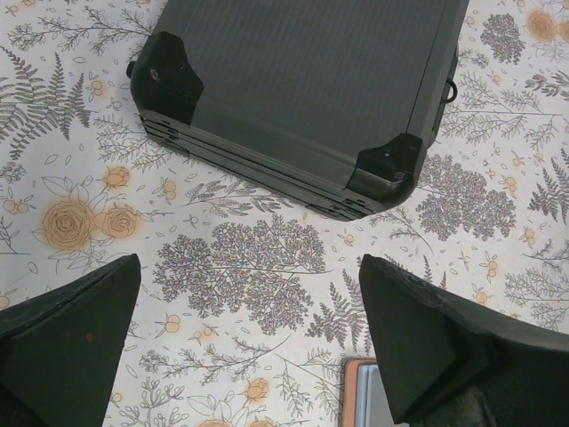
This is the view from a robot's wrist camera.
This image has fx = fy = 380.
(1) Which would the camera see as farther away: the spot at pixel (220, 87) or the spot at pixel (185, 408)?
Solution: spot at pixel (185, 408)
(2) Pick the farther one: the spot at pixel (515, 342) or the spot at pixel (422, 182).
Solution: spot at pixel (422, 182)
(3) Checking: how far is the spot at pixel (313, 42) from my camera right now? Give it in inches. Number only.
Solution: 10.5
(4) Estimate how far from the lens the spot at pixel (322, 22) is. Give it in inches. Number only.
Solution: 10.7
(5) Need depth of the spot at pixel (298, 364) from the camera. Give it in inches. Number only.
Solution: 13.5
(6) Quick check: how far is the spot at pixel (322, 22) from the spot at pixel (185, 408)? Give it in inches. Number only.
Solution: 12.6
